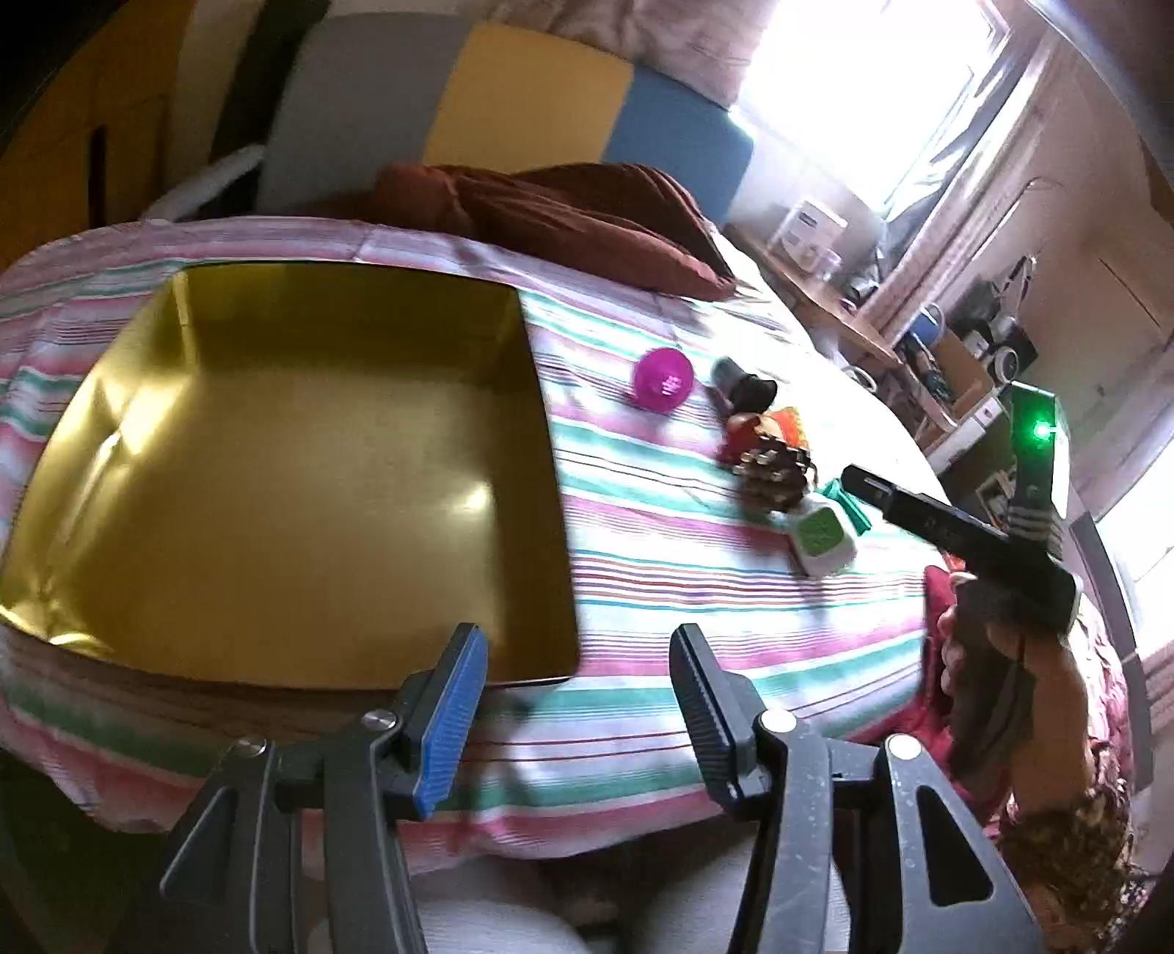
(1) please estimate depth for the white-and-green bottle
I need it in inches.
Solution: About 12.3 inches from the camera.
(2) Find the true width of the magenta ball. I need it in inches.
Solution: Around 2.4 inches across.
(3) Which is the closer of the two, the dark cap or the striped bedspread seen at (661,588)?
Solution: The striped bedspread is closest.
